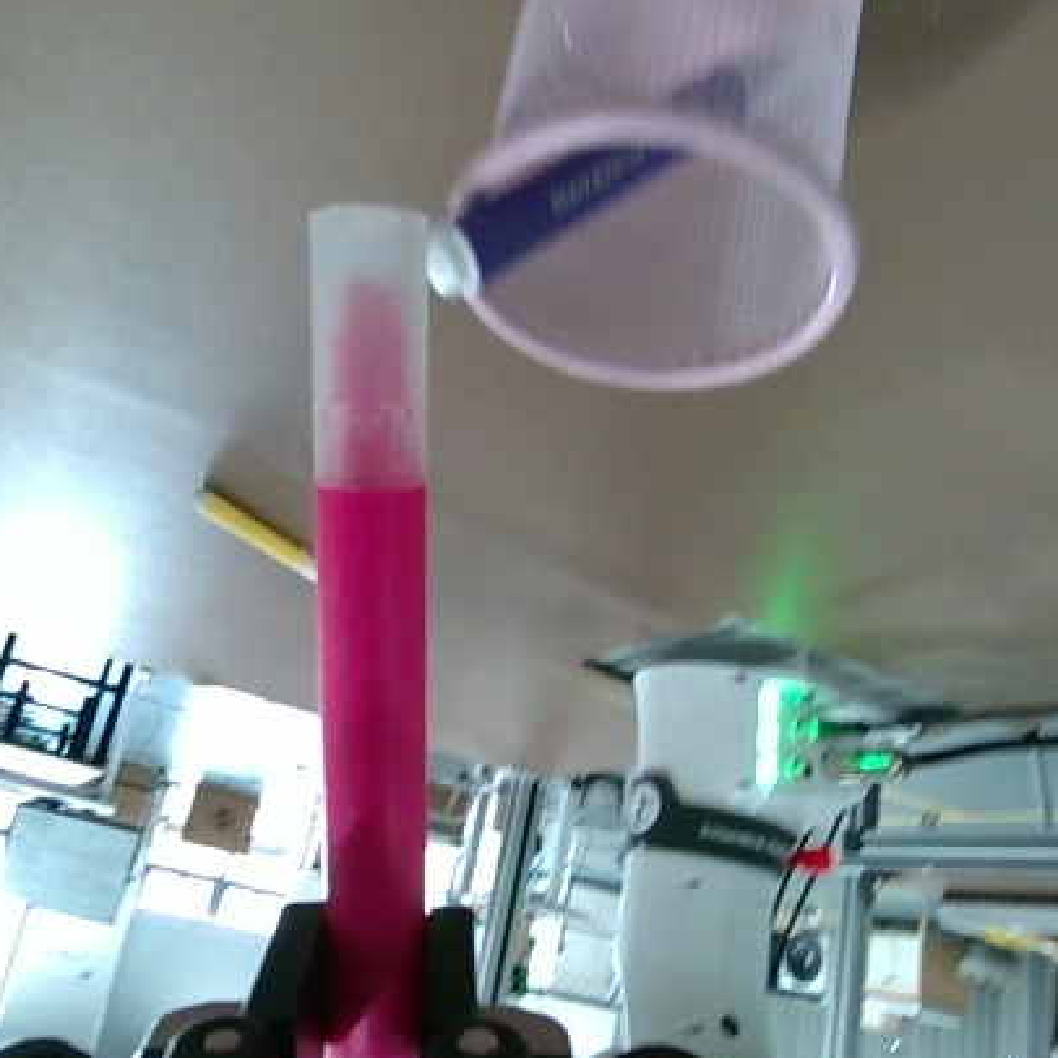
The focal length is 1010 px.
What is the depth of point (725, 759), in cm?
72.9
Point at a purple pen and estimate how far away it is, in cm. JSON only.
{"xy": [587, 181], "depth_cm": 21.2}
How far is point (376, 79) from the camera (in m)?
0.310
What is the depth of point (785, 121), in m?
0.211
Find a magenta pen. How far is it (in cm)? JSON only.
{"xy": [371, 621], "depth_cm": 13.2}
